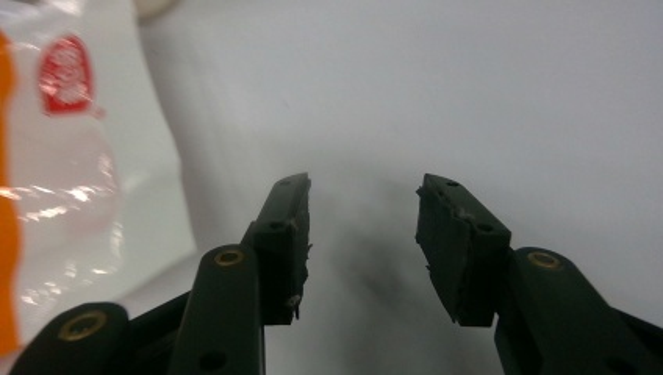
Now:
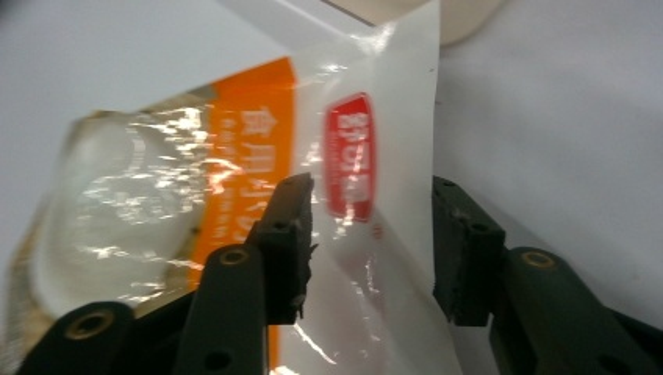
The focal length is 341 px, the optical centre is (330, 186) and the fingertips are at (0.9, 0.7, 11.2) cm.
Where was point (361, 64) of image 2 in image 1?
[67, 19]
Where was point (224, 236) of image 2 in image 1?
out of view
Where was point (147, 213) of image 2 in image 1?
out of view
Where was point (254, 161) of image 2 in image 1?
out of view
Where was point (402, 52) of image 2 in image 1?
[100, 13]
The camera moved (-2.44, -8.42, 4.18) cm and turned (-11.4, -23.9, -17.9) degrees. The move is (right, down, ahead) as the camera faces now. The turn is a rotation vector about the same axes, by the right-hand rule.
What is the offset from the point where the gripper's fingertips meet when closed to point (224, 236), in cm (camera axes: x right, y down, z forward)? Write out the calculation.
Match in image 1: out of view, so can't triangulate
Depth ≈ 12.6 cm
Right of the camera = (x - centre x) · depth / focal length = (224 - 330) · 12.6 / 341 = -3.9 cm
Down from the camera = (y - centre y) · depth / focal length = (236 - 186) · 12.6 / 341 = 1.8 cm
From the fingertips = (right, down, depth) - fingertips = (-3.9, 1.8, 12.6) - (0.9, 0.7, 11.2) = (-4.8, 1.1, 1.4) cm
Would closing now pinch that exact spot? maybe
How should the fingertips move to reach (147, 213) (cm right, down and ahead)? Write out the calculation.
Match in image 1: out of view, so can't triangulate
Depth ≈ 13.9 cm
Right of the camera = (x - centre x) · depth / focal length = (147 - 330) · 13.9 / 341 = -7.5 cm
Down from the camera = (y - centre y) · depth / focal length = (213 - 186) · 13.9 / 341 = 1.1 cm
From the fingertips = (right, down, depth) - fingertips = (-7.5, 1.1, 13.9) - (0.9, 0.7, 11.2) = (-8.4, 0.4, 2.7) cm
Would closing now pinch that exact spot? no
